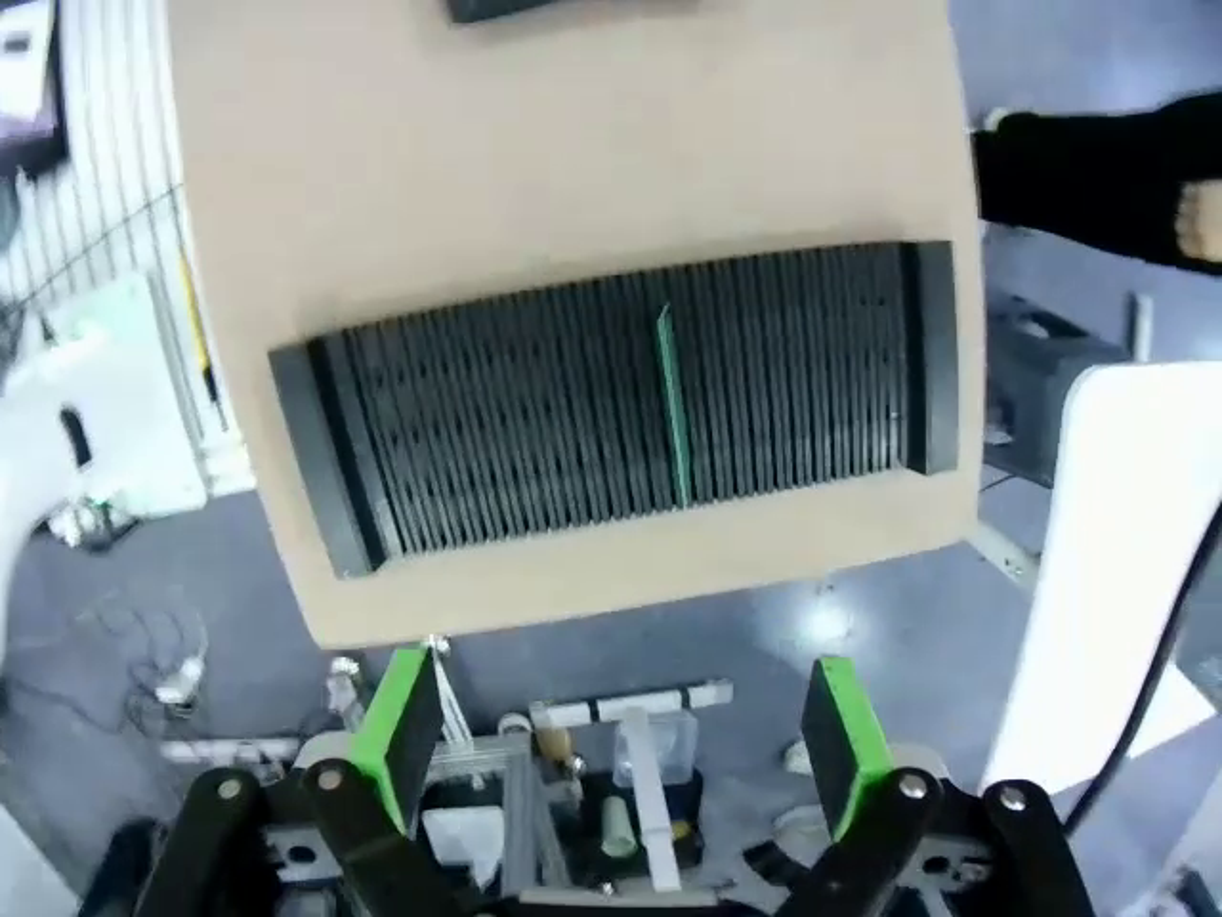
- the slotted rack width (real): 18 centimetres
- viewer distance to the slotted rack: 47 centimetres
